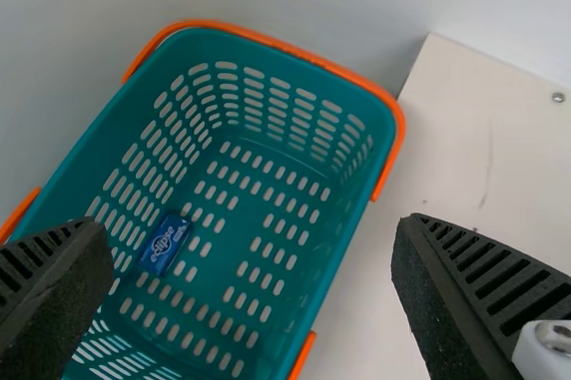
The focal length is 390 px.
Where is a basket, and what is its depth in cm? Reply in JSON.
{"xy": [234, 131], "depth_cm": 57.3}
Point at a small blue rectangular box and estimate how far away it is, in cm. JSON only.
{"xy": [170, 235], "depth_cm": 50.5}
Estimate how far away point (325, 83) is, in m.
0.419
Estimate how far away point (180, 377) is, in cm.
42.8
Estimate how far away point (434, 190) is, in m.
0.413
